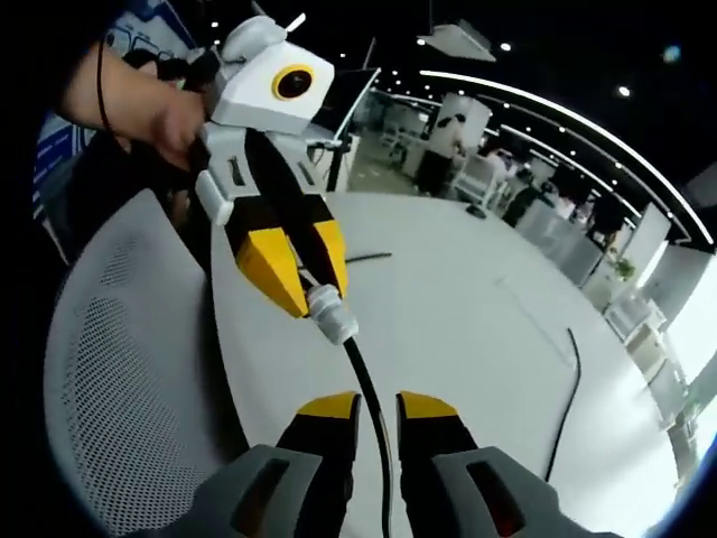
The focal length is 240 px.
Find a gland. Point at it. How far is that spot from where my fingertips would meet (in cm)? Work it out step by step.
Where the fingertips would meet: at (375, 386), depth ~ 12.5 cm
Gland: at (334, 316), depth ~ 11.1 cm
Forward = object depth - fingertip depth = 11.1 - 12.5 = -1.4 cm
Right of the fingertips ~ -2.0 cm
Down from the fingertips ~ -4.3 cm
Distance = sqrt(forward**2 + right**2 + down**2) = sqrt((-1.4)**2 + (-2.0)**2 + (-4.3)**2) = 4.9 cm
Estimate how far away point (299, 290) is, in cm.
10.9
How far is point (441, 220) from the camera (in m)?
0.734
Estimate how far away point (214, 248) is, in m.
0.349
